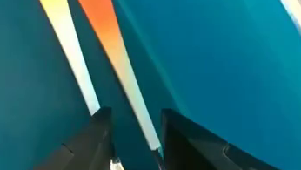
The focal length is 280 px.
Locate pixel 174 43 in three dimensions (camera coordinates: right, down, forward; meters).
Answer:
(0.010, -0.018, 0.126)

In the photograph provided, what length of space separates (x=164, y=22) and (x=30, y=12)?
0.057 meters

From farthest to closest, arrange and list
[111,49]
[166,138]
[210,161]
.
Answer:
[111,49] → [166,138] → [210,161]

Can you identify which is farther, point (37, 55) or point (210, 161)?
point (37, 55)

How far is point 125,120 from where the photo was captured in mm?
118

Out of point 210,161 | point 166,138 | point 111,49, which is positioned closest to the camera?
point 210,161

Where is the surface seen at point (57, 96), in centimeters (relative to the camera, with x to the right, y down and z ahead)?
(-3.8, 0.5, 11.2)

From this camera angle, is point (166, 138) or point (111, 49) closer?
point (166, 138)

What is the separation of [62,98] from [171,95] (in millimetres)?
47

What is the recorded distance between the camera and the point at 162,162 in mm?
119

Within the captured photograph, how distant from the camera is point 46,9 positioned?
113 mm

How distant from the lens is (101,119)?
9.2cm

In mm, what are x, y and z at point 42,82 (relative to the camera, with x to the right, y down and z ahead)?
(-44, -1, 110)

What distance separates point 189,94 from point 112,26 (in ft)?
0.147

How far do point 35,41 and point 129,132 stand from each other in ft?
0.177

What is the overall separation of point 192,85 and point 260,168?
62 mm

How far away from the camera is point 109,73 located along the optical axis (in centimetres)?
11.9

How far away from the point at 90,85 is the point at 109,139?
0.030 m

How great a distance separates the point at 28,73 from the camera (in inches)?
4.28

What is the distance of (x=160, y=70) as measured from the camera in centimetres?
12.5

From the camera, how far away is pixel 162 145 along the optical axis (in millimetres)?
121

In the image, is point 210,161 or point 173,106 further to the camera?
point 173,106

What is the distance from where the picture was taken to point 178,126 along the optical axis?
91 millimetres
